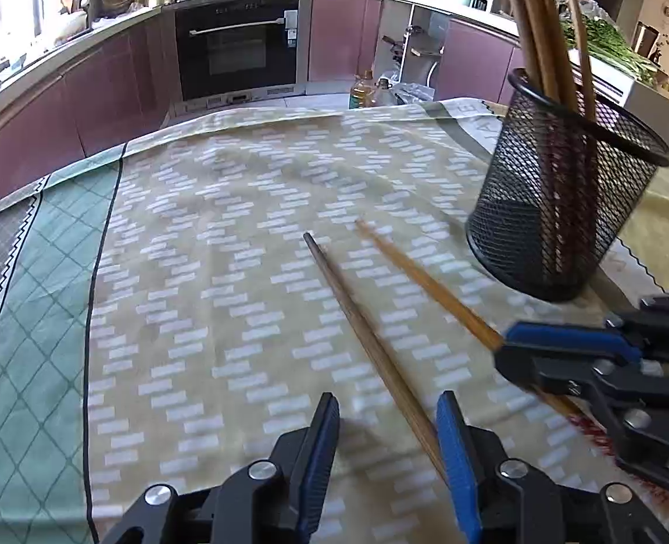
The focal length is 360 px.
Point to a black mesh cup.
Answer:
[557,209]

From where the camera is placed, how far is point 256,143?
0.254 meters

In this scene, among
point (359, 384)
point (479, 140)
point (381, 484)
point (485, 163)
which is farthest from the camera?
point (479, 140)

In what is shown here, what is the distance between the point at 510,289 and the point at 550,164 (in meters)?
0.068

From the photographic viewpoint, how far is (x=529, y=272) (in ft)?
0.526

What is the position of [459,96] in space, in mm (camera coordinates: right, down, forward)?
(442, -674, 1179)

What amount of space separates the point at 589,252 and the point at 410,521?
146mm

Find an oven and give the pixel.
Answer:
(238, 46)

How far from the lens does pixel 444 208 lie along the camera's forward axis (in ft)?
0.697

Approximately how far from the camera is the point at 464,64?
109.3cm

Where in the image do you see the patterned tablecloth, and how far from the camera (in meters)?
[179,297], 0.162 meters

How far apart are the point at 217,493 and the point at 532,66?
0.694 ft

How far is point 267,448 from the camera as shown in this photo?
0.116 m

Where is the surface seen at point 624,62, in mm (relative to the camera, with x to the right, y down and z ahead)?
(643, -531, 523)

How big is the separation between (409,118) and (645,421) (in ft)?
0.976

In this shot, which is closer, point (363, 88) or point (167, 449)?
point (167, 449)

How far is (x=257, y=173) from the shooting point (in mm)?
231

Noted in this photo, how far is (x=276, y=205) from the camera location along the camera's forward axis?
8.19 inches

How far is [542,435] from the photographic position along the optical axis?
0.116m

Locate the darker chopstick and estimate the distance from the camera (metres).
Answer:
(360, 320), 0.154 metres

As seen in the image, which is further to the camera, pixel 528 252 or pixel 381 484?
pixel 528 252

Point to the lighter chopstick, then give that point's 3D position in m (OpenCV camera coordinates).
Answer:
(424, 279), at (0.043, 0.003, 0.171)
